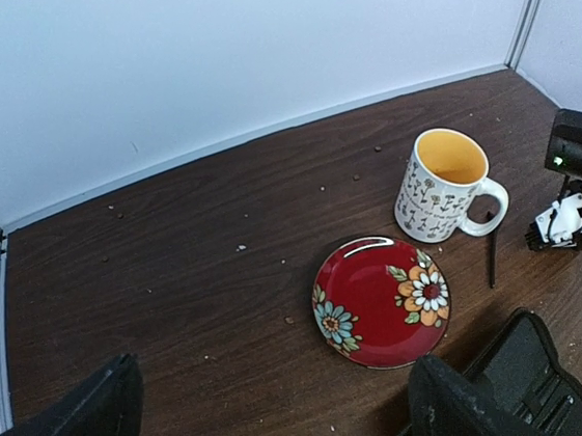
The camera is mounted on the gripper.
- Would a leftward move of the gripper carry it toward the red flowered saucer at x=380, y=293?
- no
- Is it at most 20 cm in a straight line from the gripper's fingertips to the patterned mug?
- no
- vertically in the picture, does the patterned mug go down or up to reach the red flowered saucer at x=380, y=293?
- down
